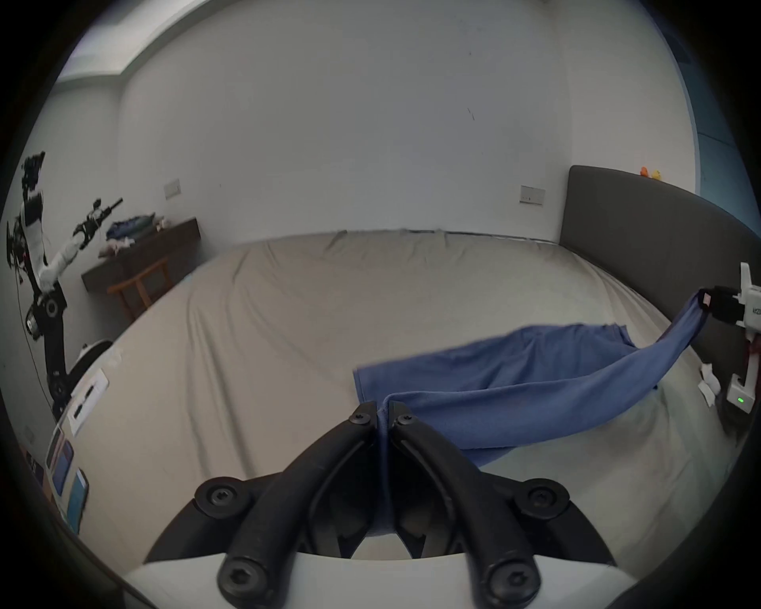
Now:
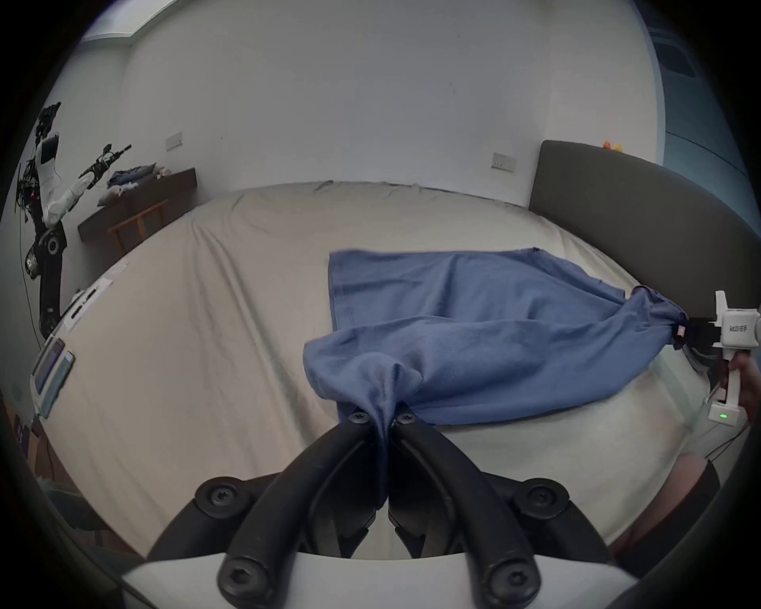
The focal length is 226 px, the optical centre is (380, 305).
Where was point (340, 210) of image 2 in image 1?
[359, 290]
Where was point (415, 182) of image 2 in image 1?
[439, 227]
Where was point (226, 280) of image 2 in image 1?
[230, 439]
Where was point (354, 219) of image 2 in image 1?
[380, 312]
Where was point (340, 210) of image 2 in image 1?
[360, 290]
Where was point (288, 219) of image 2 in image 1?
[297, 311]
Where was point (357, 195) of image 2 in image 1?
[377, 257]
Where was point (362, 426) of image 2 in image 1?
on the gripper
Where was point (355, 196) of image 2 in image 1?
[375, 260]
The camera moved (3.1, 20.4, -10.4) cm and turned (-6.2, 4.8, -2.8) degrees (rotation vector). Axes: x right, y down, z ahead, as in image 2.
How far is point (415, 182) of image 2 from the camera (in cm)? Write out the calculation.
Match in image 1: (439, 227)
Lens distortion: too large to triangulate
Depth by eye ≈ 118.9 cm
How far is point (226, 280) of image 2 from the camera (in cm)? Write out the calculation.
Match in image 1: (230, 439)
Lens distortion: too large to triangulate
Depth by eye ≈ 35.0 cm
